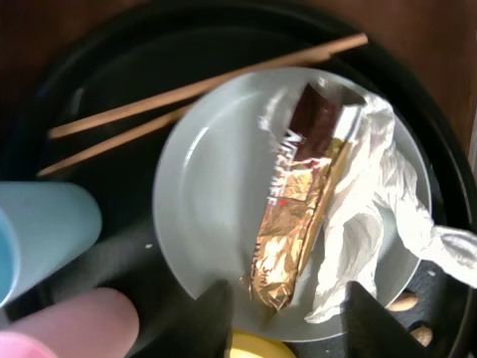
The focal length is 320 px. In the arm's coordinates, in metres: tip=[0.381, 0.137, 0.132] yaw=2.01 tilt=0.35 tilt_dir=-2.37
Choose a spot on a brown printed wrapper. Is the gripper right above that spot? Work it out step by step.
Brown printed wrapper: at (313, 153)
Going straight down, the gripper lands at: (305, 218)
Error right in the image: about 0.004 m
Error up in the image: about 0.040 m
Image right, in the arm's axes = (cos(yaw), sin(yaw)) = (cos(2.01), sin(2.01)) = (-0.425, 0.905)
Image up, in the arm's axes = (-sin(yaw), cos(yaw)) = (-0.905, -0.425)
Move = error right * image right + error up * image up = 0.004 * (-0.425, 0.905) + 0.040 * (-0.905, -0.425) = (-0.038, -0.013) m
Target = tip + move = (0.381, 0.137) + (-0.038, -0.013) = (0.343, 0.124) m
Length of the move = sqrt((-0.038)^2 + (-0.013)^2) = 0.040 m
Lined up (within 0.02 m)? 0.040 >= 0.02, so no
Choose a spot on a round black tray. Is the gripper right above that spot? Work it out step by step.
Round black tray: at (174, 43)
Going straight down, the gripper lands at: (305, 218)
Error right in the image: about -0.101 m
Error up in the image: about 0.119 m
Image right, in the arm's axes = (cos(yaw), sin(yaw)) = (cos(2.01), sin(2.01)) = (-0.425, 0.905)
Image up, in the arm's axes = (-sin(yaw), cos(yaw)) = (-0.905, -0.425)
Move = error right * image right + error up * image up = -0.101 * (-0.425, 0.905) + 0.119 * (-0.905, -0.425) = (-0.065, -0.142) m
Target = tip + move = (0.381, 0.137) + (-0.065, -0.142) = (0.316, -0.005) m
Length of the move = sqrt((-0.065)^2 + (-0.142)^2) = 0.156 m
Lined up (within 0.02 m)? 0.156 >= 0.02, so no
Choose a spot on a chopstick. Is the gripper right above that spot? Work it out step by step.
Chopstick: at (318, 54)
Going straight down, the gripper lands at: (305, 218)
Error right in the image: about 0.006 m
Error up in the image: about 0.103 m
Image right, in the arm's axes = (cos(yaw), sin(yaw)) = (cos(2.01), sin(2.01)) = (-0.425, 0.905)
Image up, in the arm's axes = (-sin(yaw), cos(yaw)) = (-0.905, -0.425)
Move = error right * image right + error up * image up = 0.006 * (-0.425, 0.905) + 0.103 * (-0.905, -0.425) = (-0.096, -0.038) m
Target = tip + move = (0.381, 0.137) + (-0.096, -0.038) = (0.285, 0.099) m
Length of the move = sqrt((-0.096)^2 + (-0.038)^2) = 0.103 m
Lined up (within 0.02 m)? 0.103 >= 0.02, so no
